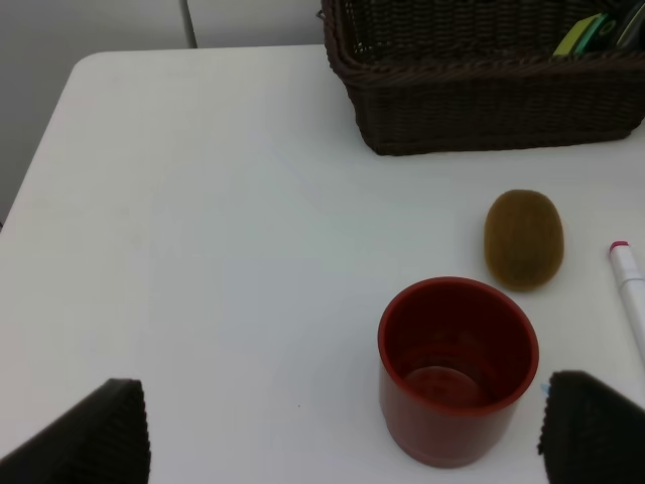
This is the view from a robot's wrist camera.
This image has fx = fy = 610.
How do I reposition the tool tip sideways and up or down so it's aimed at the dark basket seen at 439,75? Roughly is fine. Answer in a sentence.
The offset is 81mm to the right and 14mm up.
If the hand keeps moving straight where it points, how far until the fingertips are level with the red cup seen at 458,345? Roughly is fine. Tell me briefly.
Estimated 231mm.
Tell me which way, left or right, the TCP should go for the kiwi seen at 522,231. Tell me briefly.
My answer: right.
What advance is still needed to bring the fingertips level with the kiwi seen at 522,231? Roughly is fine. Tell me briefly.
Around 308mm to go.
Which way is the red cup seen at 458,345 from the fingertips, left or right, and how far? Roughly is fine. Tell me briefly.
Probably 80mm to the right.
